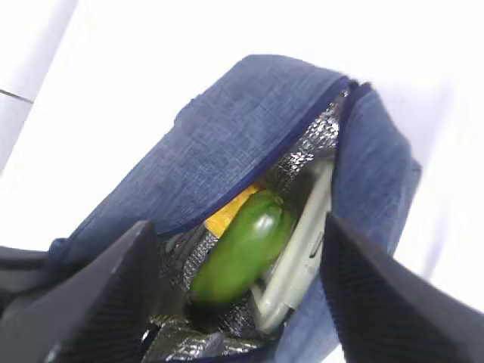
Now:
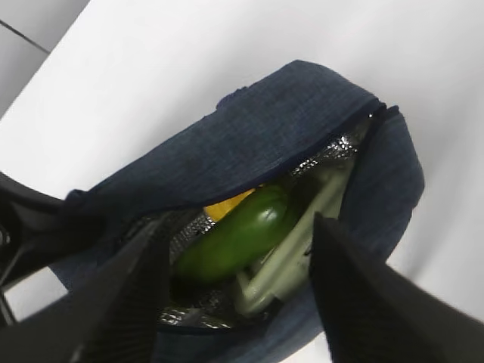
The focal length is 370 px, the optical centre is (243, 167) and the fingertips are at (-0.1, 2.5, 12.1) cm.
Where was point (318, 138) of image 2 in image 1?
[287, 131]
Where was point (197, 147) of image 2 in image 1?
[164, 168]
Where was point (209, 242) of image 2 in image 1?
[215, 261]
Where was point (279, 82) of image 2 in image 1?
[233, 82]
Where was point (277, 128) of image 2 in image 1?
[241, 130]
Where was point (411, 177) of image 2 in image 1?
[392, 156]
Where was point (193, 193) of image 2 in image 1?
[174, 216]
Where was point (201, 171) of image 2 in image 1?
[176, 192]
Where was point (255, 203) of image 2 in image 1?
[249, 212]
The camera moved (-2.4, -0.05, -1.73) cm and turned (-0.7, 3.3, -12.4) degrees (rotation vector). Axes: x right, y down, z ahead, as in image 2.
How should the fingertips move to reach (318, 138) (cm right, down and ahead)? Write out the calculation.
Match in image 1: (287, 131)
Lens distortion: small
Corrected for the turn = (287, 131) rotated by (0.7, -3.3, 12.4) degrees = (273, 135)
Parallax in x = 273 - 318 = -45 px
Pixels from centre = 273 - 243 = 30 px
Depth = (focal length * move right - pixels from centre * move ahead) / parallax = (370 * (-2.4) - 30 * (-1.73)) / (-45) = (-888 - (-51.9)) / (-45) = -836.1 / (-45) = 18.6 cm
Right of the camera = (x - centre x) * depth / focal length = (318 - 243) * 18.6 / 370 = 3.8 cm
Down from the camera = (y - centre y) * depth / focal length = (138 - 167) * 18.6 / 370 = -1.5 cm
Offset = (right, down, depth) - fingertips = (3.8, -1.5, 18.6) - (-0.1, 2.5, 12.1) = (3.9, -4.0, 6.5) cm
If I closed now, would that point be between the fingertips? no
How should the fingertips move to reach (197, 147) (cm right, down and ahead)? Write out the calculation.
Match in image 1: (164, 168)
Lens distortion: small
Corrected for the turn = (164, 168) rotated by (0.7, -3.3, 12.4) degrees = (144, 144)
Parallax in x = 144 - 197 = -53 px
Pixels from centre = 144 - 243 = -99 px
Depth = (focal length * move right - pixels from centre * move ahead) / parallax = (370 * (-2.4) - (-99) * (-1.73)) / (-53) = (-888 - 171.27) / (-53) = -1059.27 / (-53) = 20.0 cm
Right of the camera = (x - centre x) * depth / focal length = (197 - 243) * 20.0 / 370 = -2.5 cm
Down from the camera = (y - centre y) * depth / focal length = (147 - 167) * 20.0 / 370 = -1.1 cm
Offset = (right, down, depth) - fingertips = (-2.5, -1.1, 20.0) - (-0.1, 2.5, 12.1) = (-2.4, -3.6, 7.9) cm
If I closed now, would that point be between the fingertips? no
